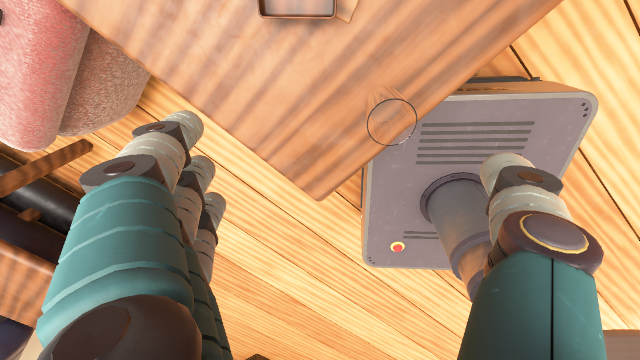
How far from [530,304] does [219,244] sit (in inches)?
57.63

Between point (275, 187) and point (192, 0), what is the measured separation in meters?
0.797

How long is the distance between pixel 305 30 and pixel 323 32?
0.030 metres

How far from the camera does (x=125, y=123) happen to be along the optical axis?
3.396 ft

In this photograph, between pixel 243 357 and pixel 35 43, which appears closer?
pixel 35 43

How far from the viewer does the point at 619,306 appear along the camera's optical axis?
1375 mm

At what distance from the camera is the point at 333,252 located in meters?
1.336

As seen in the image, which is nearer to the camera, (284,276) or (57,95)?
(57,95)

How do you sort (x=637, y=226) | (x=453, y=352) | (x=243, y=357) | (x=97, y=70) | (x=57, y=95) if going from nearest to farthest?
(x=57, y=95)
(x=97, y=70)
(x=637, y=226)
(x=453, y=352)
(x=243, y=357)

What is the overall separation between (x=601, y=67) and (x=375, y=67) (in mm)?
868

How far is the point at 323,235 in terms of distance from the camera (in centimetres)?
127.7

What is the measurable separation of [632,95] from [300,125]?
1.114m

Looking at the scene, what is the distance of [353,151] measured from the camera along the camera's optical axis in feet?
1.761

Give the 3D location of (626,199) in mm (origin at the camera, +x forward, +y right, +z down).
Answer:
(1030, 1241, 79)

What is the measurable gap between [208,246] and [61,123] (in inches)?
34.11

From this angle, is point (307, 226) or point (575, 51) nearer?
point (575, 51)

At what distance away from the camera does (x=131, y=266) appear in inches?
2.51

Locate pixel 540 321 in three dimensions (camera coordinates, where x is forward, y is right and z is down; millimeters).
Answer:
(79, 69, 44)

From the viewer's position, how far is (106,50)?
0.625 meters

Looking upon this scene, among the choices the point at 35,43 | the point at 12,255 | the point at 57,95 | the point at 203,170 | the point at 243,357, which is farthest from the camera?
the point at 243,357

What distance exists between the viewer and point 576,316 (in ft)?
0.265

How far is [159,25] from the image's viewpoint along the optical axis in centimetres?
44.0

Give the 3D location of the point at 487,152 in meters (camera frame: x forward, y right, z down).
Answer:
(0.681, 0.449, -0.074)
